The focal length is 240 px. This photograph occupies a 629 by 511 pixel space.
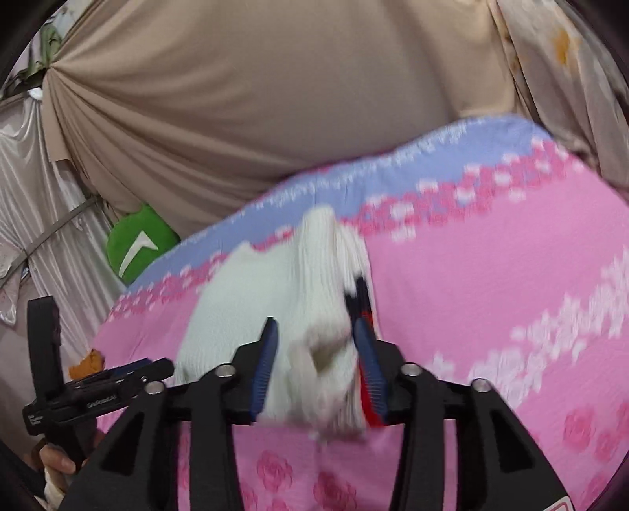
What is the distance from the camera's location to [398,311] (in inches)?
9.25

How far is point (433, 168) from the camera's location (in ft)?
1.34

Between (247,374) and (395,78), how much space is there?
65.3cm

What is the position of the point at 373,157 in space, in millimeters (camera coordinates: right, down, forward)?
(154, -281, 586)

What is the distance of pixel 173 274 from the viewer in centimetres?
55.0

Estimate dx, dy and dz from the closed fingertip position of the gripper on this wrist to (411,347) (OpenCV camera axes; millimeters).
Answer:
(86, 39, 70)

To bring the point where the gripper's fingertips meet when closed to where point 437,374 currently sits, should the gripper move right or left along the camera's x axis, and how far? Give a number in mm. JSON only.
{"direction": "right", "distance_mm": 100}

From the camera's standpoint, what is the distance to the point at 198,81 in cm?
43.7

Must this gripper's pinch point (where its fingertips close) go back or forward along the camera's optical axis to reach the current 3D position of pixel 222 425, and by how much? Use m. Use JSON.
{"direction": "back", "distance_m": 0.075}

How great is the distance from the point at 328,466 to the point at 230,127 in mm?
705

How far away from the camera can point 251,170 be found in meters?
0.67

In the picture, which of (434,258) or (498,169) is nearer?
(434,258)

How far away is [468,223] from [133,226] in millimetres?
1067

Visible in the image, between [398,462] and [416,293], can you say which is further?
[416,293]

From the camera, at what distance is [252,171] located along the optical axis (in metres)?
0.68

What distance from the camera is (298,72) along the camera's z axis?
445 millimetres

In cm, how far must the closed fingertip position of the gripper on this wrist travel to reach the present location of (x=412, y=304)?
14.5

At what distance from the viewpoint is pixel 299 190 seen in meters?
0.59

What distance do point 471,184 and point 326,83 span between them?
1.321 ft

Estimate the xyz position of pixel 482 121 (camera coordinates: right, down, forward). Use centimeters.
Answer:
(39.4, -33.4, 39.6)

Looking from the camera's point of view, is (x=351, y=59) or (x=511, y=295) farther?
(x=351, y=59)

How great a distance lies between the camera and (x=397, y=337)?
0.21 meters

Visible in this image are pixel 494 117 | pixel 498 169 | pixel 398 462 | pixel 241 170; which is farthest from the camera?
pixel 241 170

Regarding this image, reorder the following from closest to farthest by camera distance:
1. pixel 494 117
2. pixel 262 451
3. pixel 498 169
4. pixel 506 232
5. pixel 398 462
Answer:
pixel 398 462 < pixel 262 451 < pixel 506 232 < pixel 498 169 < pixel 494 117

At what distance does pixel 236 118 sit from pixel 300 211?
31.6cm

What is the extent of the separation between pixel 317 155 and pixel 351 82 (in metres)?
0.23

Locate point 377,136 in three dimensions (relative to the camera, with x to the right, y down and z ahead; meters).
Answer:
(0.164, -0.333, 0.563)
